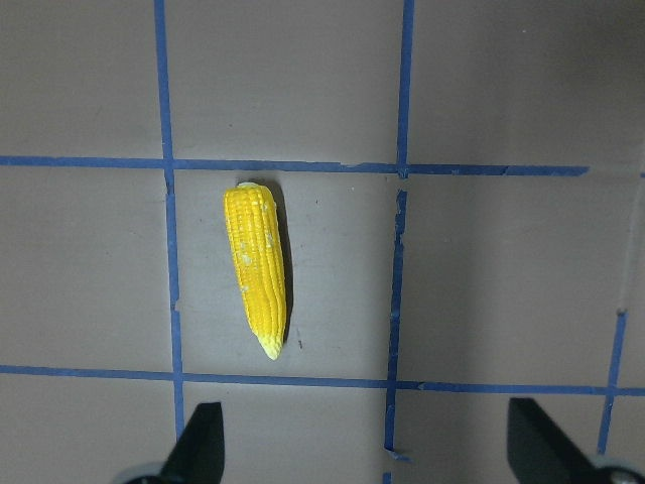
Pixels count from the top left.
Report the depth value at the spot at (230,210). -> Roughly 44.2 cm from the viewpoint.
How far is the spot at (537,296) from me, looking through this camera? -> Somewhere near 49.3 cm.
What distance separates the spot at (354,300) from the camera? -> It's 50.2 cm away.
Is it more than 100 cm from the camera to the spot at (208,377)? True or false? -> False
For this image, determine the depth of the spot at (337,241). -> Depth: 48.8 cm.
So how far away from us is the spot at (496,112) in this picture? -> It's about 45.6 cm away.
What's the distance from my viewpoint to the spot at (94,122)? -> It's about 47.2 cm away.
